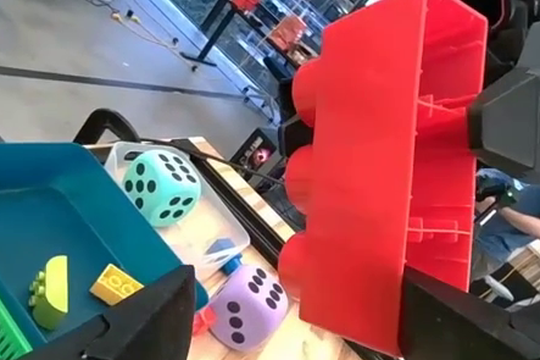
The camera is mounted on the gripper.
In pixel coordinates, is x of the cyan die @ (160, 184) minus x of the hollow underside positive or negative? negative
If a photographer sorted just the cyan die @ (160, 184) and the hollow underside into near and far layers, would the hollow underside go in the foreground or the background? the foreground
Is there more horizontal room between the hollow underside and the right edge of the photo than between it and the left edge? no
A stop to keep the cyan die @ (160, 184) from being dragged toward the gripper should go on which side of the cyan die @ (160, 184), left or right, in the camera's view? right
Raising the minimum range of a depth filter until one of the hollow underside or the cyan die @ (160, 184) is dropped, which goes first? the hollow underside
